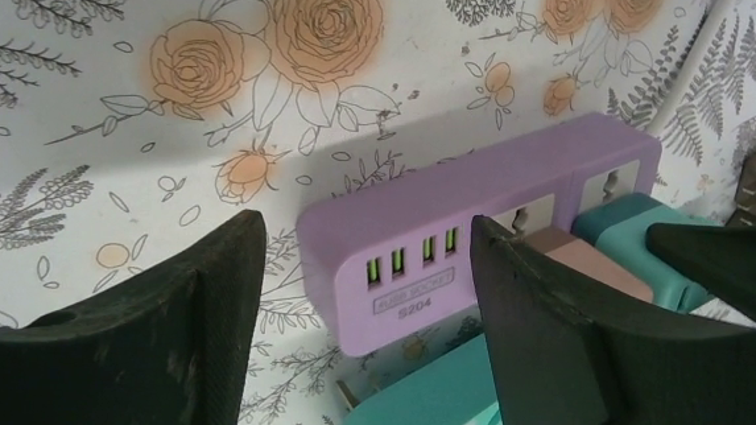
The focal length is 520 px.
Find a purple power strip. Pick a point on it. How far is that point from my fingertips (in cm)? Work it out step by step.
Where the fingertips would meet: at (366, 223), depth: about 14.9 cm
Purple power strip: at (350, 230), depth: about 17.3 cm
Ahead = object depth - fingertip depth = 17.3 - 14.9 = 2.4 cm
Right of the fingertips: about -0.5 cm
Down from the fingertips: about 0.5 cm
Straight-line distance = sqrt(ahead^2 + right^2 + down^2) = sqrt(2.4^2 + (-0.5)^2 + 0.5^2) = 2.5 cm
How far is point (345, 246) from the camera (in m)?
0.166
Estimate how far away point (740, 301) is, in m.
0.162
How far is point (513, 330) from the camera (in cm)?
10.1
